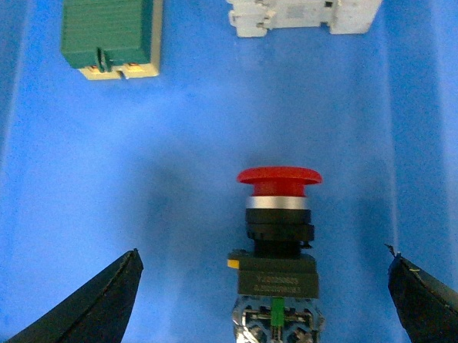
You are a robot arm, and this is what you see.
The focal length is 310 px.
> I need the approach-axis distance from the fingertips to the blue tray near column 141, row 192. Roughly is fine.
~0.07 metres
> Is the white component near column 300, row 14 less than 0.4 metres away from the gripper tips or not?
yes
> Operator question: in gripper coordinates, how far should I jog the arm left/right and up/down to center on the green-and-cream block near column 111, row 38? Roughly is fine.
left: 0.07 metres, up: 0.06 metres
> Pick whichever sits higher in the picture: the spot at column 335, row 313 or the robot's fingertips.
the robot's fingertips
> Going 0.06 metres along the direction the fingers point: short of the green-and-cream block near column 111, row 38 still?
yes
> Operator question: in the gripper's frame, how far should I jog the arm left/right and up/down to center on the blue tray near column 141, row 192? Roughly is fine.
left: 0.06 metres, down: 0.02 metres
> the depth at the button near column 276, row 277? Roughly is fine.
~0.13 metres
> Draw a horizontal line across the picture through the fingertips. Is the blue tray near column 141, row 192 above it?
yes
